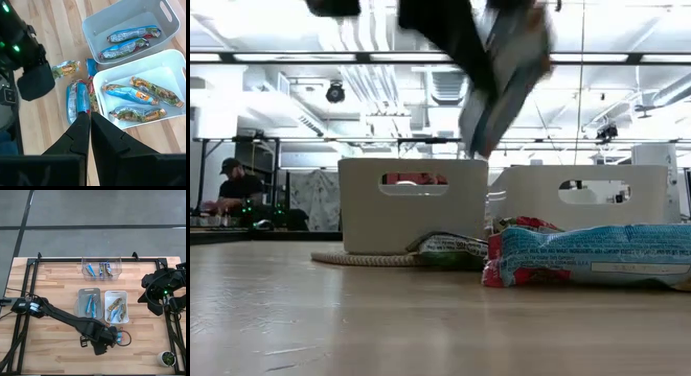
> depth from camera for the white bin near <175, 77>
Round it.
42 cm
> depth from camera for the point at <92, 102>
Round it.
44 cm
> depth from camera for the point at <103, 175>
Round it.
8 cm
> depth from camera for the point at <39, 24>
Round it.
57 cm
